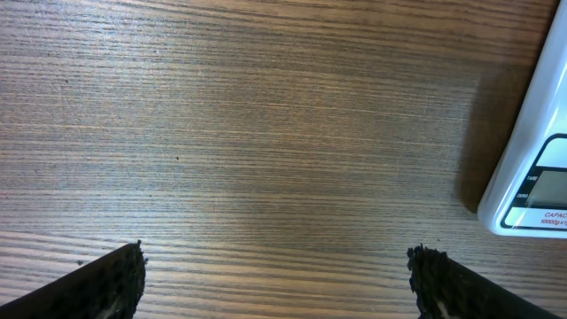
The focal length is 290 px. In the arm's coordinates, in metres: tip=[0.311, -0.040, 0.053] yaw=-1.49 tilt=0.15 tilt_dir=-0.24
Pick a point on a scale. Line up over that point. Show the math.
Scale: at (523, 207)
Going straight down, the gripper lands at: (277, 185)
Offset right in the image ≈ 0.131 m
Offset up in the image ≈ -0.009 m
Image right, in the arm's axes = (cos(yaw), sin(yaw)) = (cos(-1.49), sin(-1.49)) = (0.081, -0.997)
Image up, in the arm's axes = (-sin(yaw), cos(yaw)) = (0.997, 0.081)
Move = offset right × image right + offset up × image up = 0.131 × (0.081, -0.997) + (-0.009) × (0.997, 0.081) = (0.002, -0.131) m
Target = tip + move = (0.311, -0.040) + (0.002, -0.131) = (0.313, -0.171) m
Distance to move = √(0.002² + (-0.131)²) = 0.131 m
Lined up already (within 0.02 m)? 0.131 ≥ 0.02, so no
